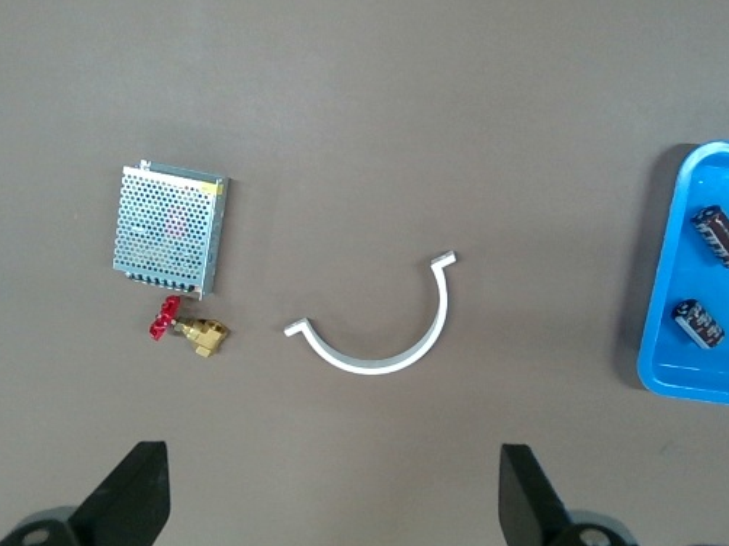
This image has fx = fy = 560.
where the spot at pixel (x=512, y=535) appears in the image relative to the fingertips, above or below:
below
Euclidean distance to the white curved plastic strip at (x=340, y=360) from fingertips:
17.6 in
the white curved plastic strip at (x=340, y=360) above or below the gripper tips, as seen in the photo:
above
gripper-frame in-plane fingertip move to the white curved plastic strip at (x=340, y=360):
0.8 in left, 3.3 in down
